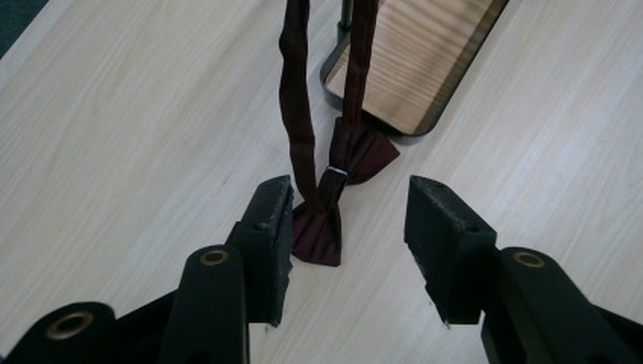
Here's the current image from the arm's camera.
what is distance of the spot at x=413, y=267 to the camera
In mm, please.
262 millimetres
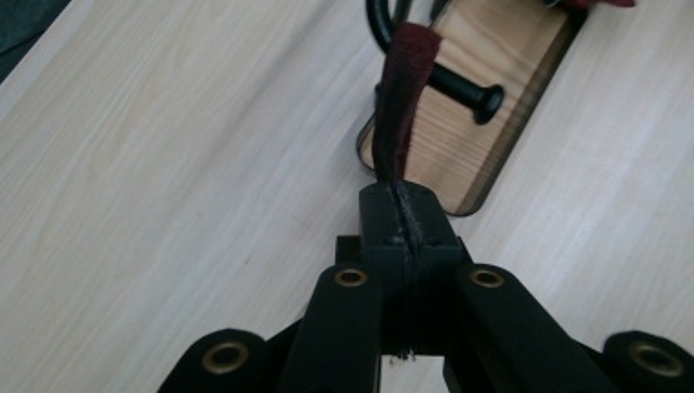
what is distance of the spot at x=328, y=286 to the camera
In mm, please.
72 millimetres
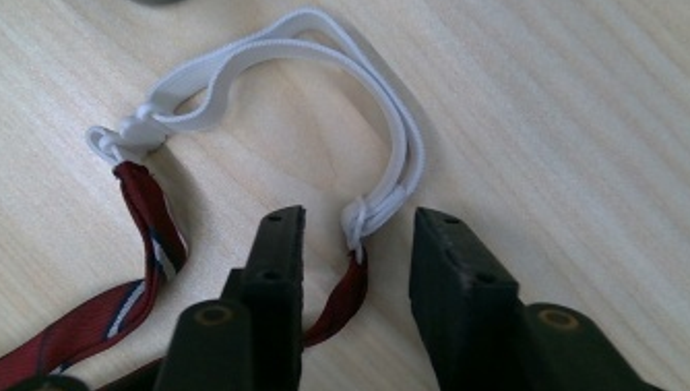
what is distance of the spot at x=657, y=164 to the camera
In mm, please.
119 millimetres
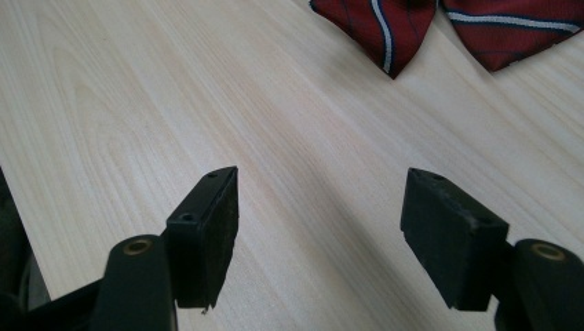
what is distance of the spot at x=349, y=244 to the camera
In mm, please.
147 millimetres
